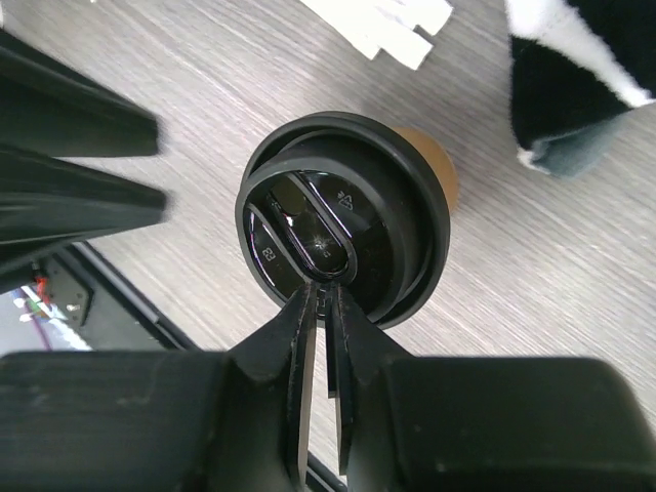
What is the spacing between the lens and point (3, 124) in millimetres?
103

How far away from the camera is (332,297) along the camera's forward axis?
130 millimetres

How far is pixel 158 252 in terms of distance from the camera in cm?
36.0

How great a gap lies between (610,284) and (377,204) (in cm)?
15.2

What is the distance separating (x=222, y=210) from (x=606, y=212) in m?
0.24

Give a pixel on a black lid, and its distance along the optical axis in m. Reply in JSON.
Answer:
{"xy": [343, 231], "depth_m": 0.139}

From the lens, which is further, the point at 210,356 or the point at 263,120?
the point at 263,120

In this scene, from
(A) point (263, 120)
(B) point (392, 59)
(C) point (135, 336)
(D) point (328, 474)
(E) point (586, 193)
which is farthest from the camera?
(C) point (135, 336)

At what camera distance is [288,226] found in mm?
153

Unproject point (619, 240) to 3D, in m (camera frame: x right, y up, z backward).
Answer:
(0.141, 0.003, -0.193)

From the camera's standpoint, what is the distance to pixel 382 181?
0.13 m

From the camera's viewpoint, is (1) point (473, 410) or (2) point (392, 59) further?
(2) point (392, 59)

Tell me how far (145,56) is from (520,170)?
268 millimetres

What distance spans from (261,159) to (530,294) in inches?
6.43

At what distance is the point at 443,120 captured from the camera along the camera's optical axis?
212mm

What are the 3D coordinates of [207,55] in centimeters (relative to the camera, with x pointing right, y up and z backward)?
(-8.2, 12.7, -26.6)

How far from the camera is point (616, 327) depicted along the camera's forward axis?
0.21 metres

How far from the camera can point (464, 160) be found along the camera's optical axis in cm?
21.3
